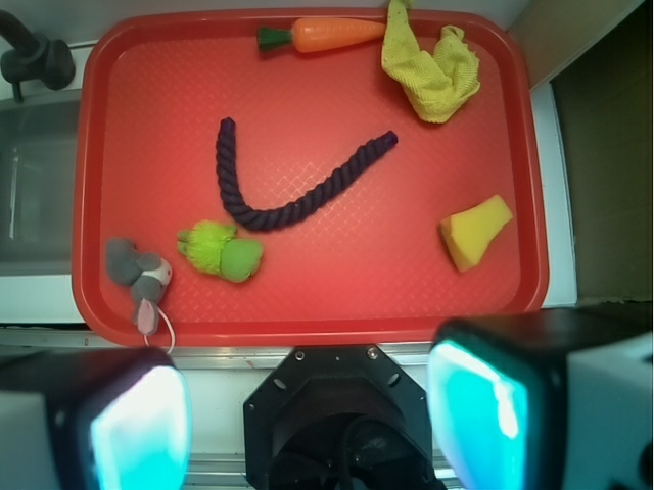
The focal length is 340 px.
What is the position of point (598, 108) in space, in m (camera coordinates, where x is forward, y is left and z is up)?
(0.264, -0.247, 0.121)

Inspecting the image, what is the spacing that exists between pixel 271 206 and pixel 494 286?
21.1 cm

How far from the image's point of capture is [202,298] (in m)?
0.289

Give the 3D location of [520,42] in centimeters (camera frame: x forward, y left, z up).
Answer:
(30.0, -20.1, 19.9)

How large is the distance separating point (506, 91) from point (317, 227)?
22.3 centimetres

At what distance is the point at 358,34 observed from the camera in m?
0.296

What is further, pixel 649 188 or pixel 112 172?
pixel 112 172

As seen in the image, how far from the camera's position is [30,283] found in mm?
290

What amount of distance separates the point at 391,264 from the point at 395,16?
220 mm

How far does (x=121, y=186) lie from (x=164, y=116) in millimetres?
74

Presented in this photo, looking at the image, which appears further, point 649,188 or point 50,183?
point 50,183

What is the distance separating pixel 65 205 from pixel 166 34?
18.4cm

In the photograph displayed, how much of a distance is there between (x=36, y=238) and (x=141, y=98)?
16.1 centimetres

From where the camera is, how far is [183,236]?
0.281 meters

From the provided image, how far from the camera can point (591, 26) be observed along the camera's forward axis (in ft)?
0.715

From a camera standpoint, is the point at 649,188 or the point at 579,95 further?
the point at 579,95

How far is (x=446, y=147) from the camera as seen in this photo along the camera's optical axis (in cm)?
30.5

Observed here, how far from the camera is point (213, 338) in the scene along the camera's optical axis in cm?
27.7

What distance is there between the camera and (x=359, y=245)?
296 mm

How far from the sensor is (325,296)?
0.293m

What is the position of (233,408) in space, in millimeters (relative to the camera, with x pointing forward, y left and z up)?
(286, 66, -137)
